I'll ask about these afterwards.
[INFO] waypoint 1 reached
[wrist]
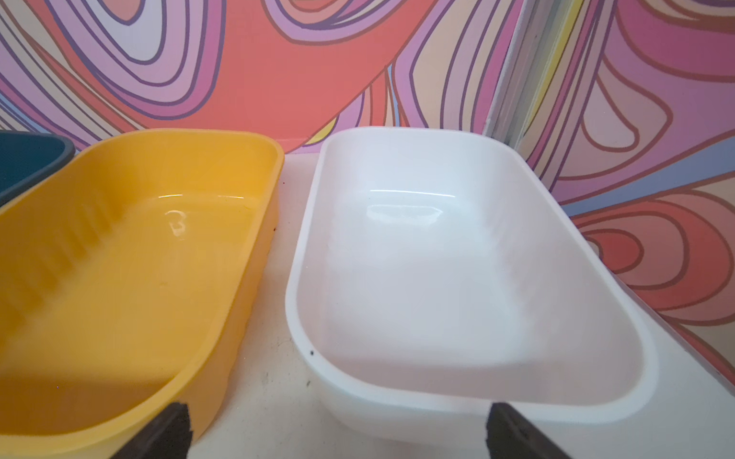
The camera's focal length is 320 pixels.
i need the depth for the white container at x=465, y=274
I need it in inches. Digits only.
10.4
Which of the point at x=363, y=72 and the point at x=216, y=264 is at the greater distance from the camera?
point at x=363, y=72
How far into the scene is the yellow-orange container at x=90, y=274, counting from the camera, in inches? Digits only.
8.6
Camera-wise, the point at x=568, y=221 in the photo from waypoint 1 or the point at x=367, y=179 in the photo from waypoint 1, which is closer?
point at x=568, y=221 in the photo from waypoint 1
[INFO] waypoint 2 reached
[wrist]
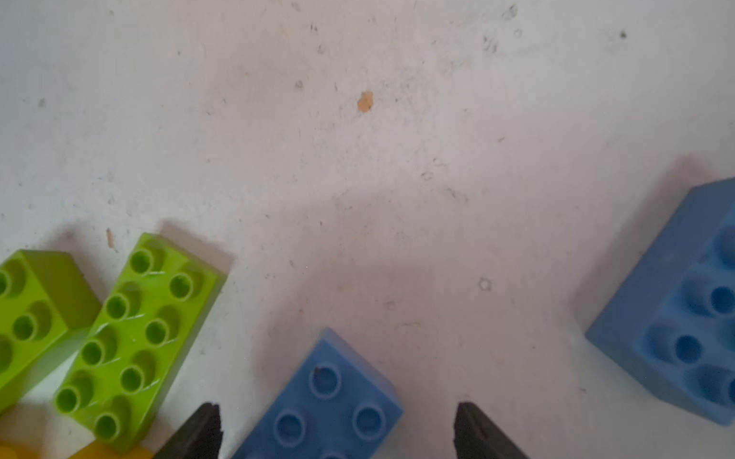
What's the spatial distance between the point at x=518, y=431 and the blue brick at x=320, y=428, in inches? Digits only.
2.7
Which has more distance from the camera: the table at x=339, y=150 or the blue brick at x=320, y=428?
table
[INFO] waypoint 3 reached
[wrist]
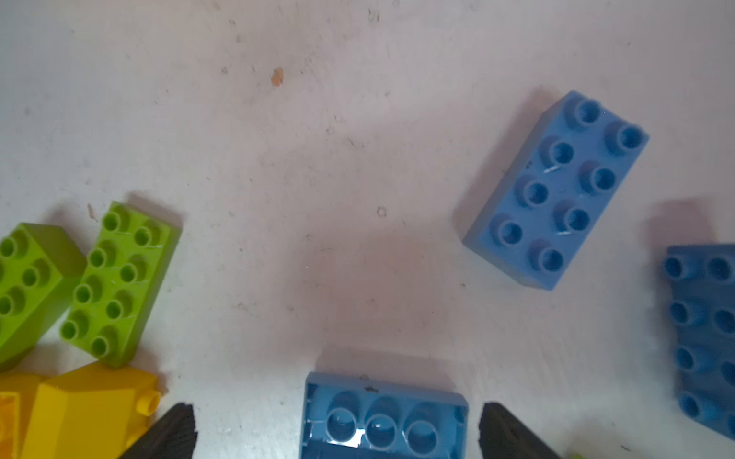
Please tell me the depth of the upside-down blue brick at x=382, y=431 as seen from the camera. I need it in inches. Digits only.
5.1
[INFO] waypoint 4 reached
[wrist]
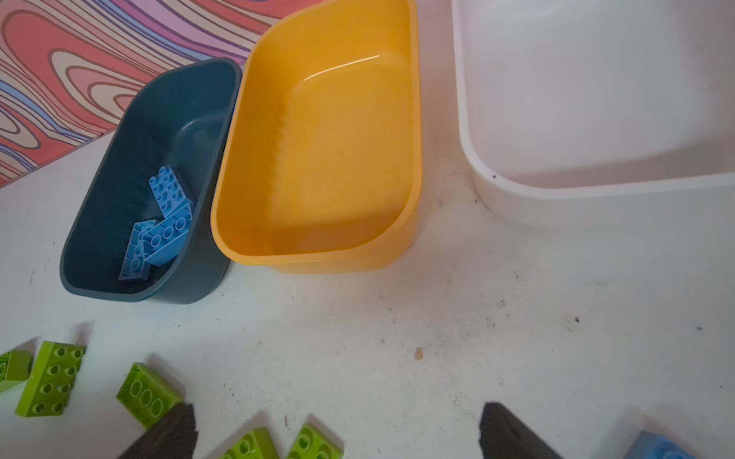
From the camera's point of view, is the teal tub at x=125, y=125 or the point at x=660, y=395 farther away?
teal tub at x=125, y=125
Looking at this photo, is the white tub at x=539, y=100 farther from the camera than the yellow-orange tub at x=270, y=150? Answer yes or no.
No.
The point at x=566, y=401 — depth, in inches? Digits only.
7.8
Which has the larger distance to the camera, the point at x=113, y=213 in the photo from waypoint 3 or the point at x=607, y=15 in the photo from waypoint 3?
point at x=607, y=15 in the photo from waypoint 3
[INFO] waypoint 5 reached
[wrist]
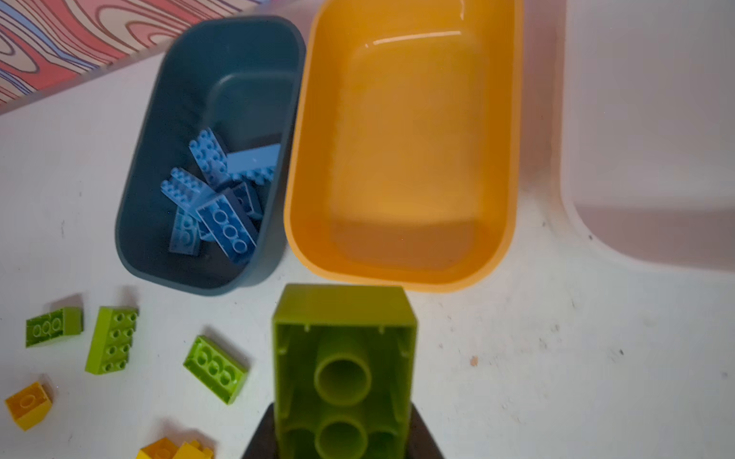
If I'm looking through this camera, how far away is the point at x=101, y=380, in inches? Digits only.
13.0
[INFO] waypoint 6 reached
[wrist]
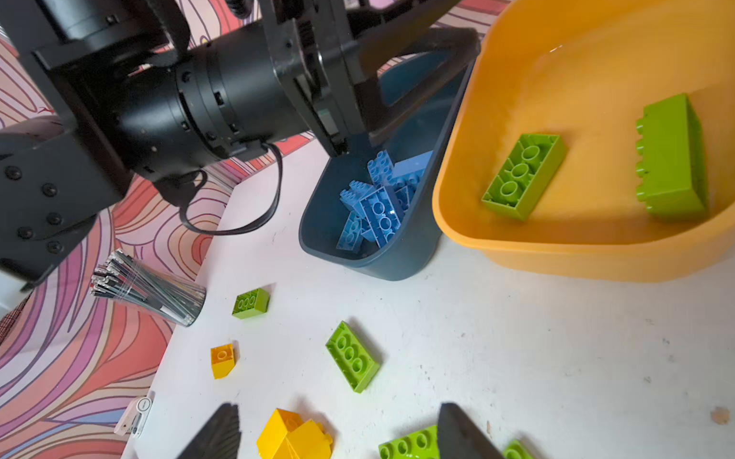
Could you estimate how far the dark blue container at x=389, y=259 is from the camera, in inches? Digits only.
11.0
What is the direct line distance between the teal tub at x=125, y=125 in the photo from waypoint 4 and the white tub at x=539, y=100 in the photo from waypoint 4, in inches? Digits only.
16.4
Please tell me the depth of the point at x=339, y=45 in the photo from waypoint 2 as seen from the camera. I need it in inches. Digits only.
5.0
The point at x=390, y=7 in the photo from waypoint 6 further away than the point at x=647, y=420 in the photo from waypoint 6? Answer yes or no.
No.
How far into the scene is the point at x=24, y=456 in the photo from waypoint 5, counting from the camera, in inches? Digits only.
13.0
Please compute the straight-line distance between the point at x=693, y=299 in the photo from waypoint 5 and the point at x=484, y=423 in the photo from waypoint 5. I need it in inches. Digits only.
6.4
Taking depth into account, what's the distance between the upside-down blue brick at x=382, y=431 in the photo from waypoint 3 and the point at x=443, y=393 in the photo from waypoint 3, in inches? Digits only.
1.1
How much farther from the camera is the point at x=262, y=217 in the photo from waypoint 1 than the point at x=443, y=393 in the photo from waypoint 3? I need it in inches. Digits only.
2.1
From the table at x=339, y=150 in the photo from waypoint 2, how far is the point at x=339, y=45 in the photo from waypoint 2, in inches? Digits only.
1.6
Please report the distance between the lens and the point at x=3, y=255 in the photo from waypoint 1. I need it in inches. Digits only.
6.7
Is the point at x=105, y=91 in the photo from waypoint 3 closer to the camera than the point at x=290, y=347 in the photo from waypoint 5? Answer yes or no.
No.
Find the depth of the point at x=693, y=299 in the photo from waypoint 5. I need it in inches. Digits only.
9.7
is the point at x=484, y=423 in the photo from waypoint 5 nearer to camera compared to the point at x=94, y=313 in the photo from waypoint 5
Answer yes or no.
Yes.
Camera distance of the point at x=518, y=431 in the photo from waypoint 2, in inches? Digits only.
4.5
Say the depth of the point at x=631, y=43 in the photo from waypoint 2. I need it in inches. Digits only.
5.2
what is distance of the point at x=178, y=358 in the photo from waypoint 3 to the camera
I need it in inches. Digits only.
5.5
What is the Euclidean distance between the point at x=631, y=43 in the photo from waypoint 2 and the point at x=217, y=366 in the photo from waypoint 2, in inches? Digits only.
7.4
